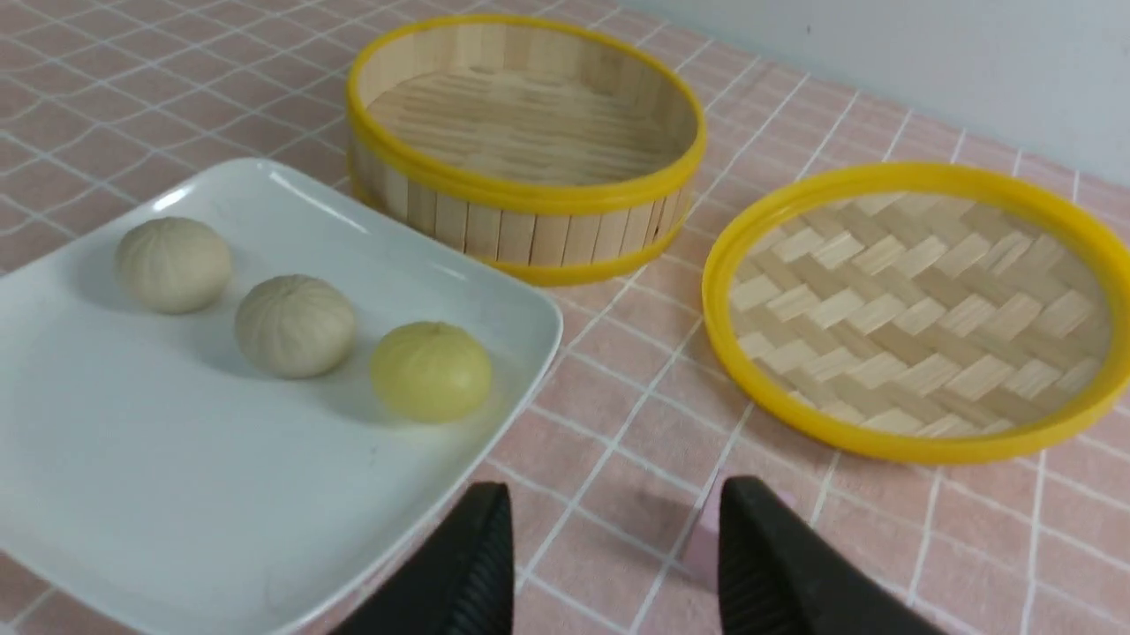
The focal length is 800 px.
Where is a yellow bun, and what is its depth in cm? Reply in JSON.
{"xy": [429, 364], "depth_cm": 35.0}
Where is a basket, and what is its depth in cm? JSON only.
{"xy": [527, 142], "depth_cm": 52.8}
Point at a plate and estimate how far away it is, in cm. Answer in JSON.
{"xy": [217, 488], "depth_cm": 33.4}
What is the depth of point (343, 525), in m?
0.33
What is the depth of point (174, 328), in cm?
39.3
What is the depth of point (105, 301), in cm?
39.7
